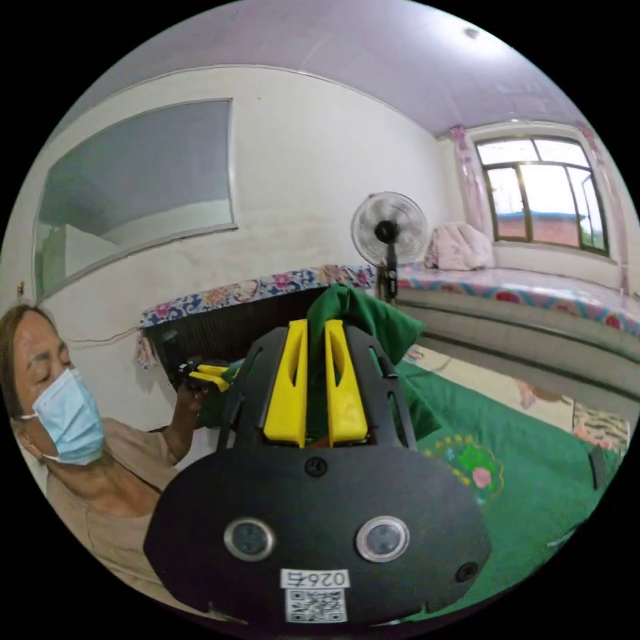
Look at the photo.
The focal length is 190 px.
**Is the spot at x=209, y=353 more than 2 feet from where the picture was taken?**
yes

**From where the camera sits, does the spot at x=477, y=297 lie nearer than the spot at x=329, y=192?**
yes

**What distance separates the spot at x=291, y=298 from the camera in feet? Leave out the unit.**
5.8

